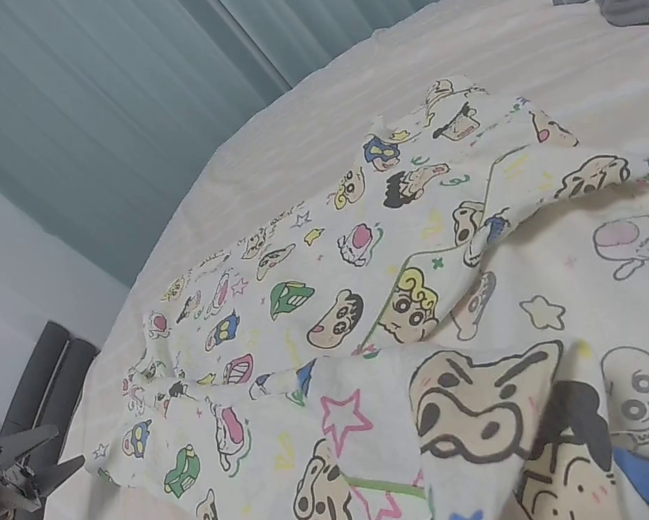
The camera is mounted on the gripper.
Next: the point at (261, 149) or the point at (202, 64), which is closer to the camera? the point at (261, 149)
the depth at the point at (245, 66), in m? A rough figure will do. 1.5 m
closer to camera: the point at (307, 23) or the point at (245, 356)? the point at (245, 356)
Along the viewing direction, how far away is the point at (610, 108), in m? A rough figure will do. 0.2 m
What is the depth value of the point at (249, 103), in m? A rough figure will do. 1.6 m
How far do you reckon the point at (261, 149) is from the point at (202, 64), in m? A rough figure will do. 0.9 m
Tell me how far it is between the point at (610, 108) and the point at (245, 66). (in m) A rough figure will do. 1.5 m
